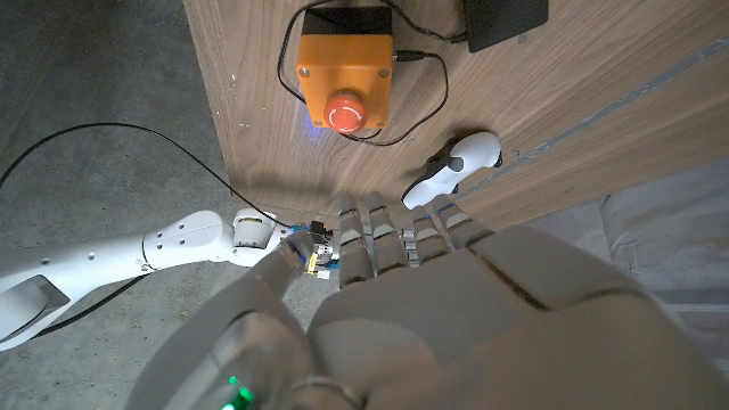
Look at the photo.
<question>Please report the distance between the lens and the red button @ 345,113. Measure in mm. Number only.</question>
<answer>221</answer>
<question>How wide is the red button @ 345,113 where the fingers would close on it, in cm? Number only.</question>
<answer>3.6</answer>
